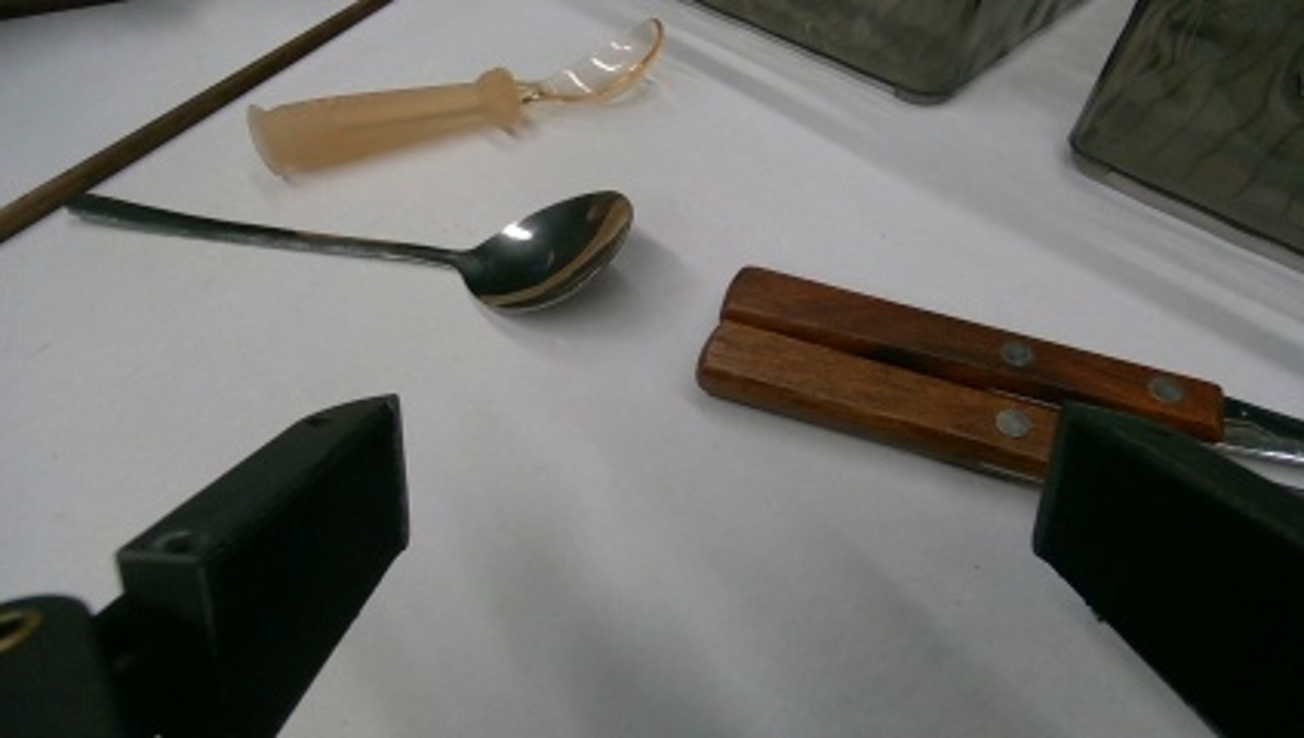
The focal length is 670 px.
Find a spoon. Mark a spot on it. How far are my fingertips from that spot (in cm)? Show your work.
Where the fingertips would meet: pixel (704, 408), depth ~ 11.2 cm
Spoon: pixel (324, 130), depth ~ 19.8 cm
Forward = object depth - fingertip depth = 19.8 - 11.2 = 8.6 cm
Right of the fingertips ~ -10.6 cm
Down from the fingertips ~ -7.8 cm
Straight-line distance = sqrt(forward**2 + right**2 + down**2) = sqrt(8.6**2 + (-10.6)**2 + (-7.8)**2) = 15.7 cm
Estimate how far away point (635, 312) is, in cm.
16.1
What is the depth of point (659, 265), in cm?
16.9
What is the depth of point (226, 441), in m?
0.15
